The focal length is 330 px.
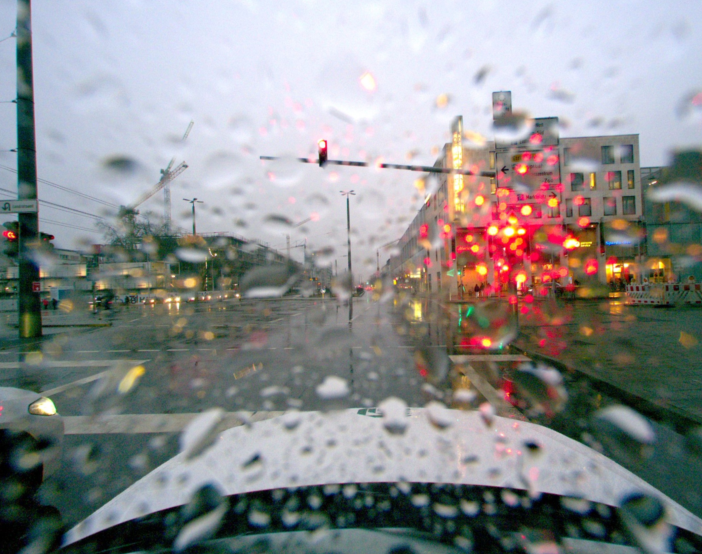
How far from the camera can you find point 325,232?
39.9 metres

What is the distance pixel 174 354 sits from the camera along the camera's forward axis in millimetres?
7824

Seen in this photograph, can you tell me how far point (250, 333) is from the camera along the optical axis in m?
10.7

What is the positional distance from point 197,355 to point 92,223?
7.64 meters

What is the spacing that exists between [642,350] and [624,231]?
51.6 m

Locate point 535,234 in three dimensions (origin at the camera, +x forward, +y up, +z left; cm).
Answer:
(4587, 626, -2729)

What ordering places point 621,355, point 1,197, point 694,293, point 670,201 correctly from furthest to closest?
point 670,201 > point 694,293 > point 1,197 > point 621,355

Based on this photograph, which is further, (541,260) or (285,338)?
(541,260)

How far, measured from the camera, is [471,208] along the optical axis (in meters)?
10.6

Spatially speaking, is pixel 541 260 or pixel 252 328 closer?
pixel 252 328

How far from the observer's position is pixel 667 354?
554cm

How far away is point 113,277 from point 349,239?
54025 millimetres

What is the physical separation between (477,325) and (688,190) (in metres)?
57.6

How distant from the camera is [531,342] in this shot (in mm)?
7676

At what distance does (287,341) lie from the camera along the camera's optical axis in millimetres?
8905

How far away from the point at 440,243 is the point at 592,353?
1796 inches

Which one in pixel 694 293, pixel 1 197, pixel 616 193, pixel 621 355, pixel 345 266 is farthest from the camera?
pixel 345 266

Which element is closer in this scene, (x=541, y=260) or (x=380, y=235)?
(x=541, y=260)

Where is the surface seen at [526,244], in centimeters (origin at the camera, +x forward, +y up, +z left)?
(4278, 440, -2417)

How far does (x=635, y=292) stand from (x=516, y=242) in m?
32.6

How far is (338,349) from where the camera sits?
7.75m

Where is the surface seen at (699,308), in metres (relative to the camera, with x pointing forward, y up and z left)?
(13.33, -1.38, -15.74)

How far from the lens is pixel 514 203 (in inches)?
400
